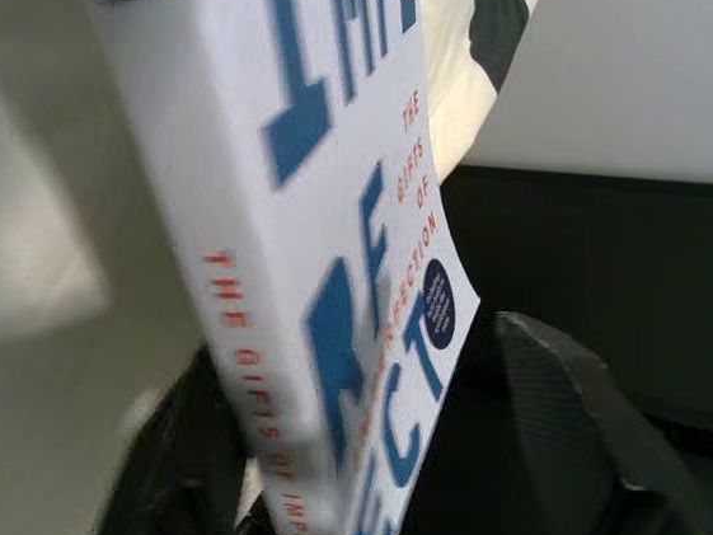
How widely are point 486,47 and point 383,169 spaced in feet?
0.64

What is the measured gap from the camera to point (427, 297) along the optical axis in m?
0.17

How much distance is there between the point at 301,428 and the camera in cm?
7.6

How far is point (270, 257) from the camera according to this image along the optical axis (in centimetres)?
6.3

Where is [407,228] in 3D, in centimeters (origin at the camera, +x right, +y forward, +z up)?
(1.4, 14.4, 1.1)

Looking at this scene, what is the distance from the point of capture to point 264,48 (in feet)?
0.21

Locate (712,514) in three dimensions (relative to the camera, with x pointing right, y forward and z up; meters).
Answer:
(0.042, 0.064, -0.029)

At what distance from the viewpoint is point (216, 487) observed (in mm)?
71

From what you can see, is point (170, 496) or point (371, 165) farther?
point (371, 165)

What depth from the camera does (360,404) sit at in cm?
10.3

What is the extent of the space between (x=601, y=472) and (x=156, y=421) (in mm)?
62

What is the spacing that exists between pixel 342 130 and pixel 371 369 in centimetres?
5.0

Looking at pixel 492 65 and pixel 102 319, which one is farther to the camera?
pixel 492 65

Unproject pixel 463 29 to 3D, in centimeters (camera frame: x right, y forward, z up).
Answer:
(5.1, 24.6, 11.3)

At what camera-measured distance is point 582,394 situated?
0.260ft

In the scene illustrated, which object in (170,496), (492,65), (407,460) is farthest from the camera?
(492,65)

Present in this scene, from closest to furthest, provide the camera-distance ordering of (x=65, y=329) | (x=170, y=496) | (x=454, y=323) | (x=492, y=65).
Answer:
1. (x=170, y=496)
2. (x=65, y=329)
3. (x=454, y=323)
4. (x=492, y=65)

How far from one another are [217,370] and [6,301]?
2.18 inches

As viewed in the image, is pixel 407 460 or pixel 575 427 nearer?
pixel 575 427

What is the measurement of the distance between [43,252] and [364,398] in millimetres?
71

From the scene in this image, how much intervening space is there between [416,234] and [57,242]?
0.09m

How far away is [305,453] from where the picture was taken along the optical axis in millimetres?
79

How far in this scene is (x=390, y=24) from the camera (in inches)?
4.91
